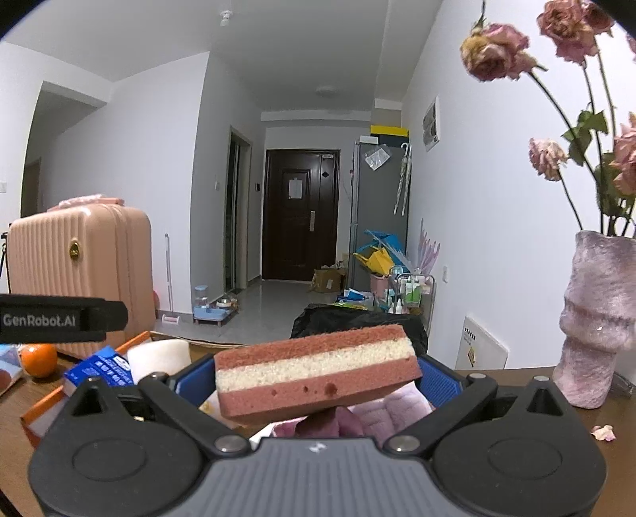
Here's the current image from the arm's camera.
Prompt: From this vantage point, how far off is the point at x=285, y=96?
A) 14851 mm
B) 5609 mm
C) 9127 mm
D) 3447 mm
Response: D

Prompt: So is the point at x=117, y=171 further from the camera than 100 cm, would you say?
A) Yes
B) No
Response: A

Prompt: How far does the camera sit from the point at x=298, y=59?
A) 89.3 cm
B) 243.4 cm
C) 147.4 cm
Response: B

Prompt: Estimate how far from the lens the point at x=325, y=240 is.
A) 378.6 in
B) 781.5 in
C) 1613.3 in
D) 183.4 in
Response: D

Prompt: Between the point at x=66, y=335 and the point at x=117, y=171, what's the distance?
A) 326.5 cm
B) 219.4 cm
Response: A

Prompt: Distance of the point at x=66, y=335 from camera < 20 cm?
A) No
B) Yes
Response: B

